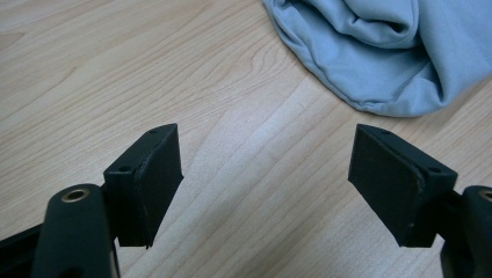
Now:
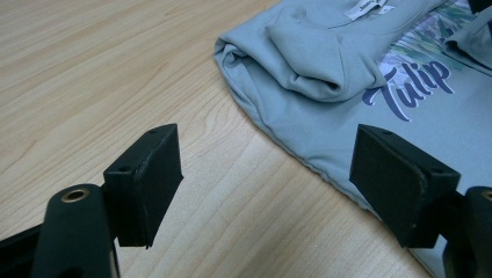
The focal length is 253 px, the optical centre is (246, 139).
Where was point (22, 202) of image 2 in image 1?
[63, 122]
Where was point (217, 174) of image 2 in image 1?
[265, 111]
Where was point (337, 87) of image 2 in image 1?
[403, 28]
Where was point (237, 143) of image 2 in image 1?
[286, 83]
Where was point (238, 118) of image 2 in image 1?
[287, 60]
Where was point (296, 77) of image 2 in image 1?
[355, 19]
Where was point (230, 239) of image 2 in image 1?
[279, 174]
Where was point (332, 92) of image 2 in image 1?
[397, 34]
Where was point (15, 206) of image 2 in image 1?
[56, 126]
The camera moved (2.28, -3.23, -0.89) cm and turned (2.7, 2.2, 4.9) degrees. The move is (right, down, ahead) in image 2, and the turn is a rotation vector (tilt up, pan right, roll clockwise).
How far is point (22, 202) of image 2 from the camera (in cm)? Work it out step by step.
Same point in image 1: (63, 122)
Lens distortion: small
Without the rotation = (63, 122) rotated by (-2.7, -2.2, -4.9) degrees = (48, 150)
Disparity in y = 150 - 202 = -52 px
Pixels from centre = 150 - 139 = 11 px
Depth = (focal length × move down - pixels from centre × move ahead) / disparity = (253 × (-3.23) - 11 × (-0.89)) / (-52) = (-817.19 - (-9.79)) / (-52) = -807.4 / (-52) = 15.5 cm
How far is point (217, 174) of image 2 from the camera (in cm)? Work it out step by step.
Same point in image 1: (265, 111)
Lens distortion: small
Without the rotation = (265, 111) rotated by (-2.7, -2.2, -4.9) degrees = (253, 122)
Disparity in y = 122 - 174 = -52 px
Pixels from centre = 122 - 139 = -17 px
Depth = (focal length × move down - pixels from centre × move ahead) / disparity = (253 × (-3.23) - (-17) × (-0.89)) / (-52) = (-817.19 - 15.13) / (-52) = -832.32 / (-52) = 16.0 cm
